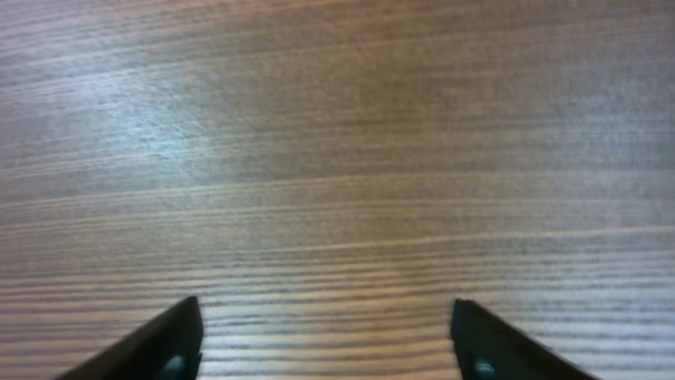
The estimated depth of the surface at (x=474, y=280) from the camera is 0.173 meters.
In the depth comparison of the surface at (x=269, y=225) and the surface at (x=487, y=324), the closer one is the surface at (x=487, y=324).
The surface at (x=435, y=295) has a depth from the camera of 0.176 meters.
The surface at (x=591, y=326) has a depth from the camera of 0.170 meters.
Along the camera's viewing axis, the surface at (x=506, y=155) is 0.163 meters out.
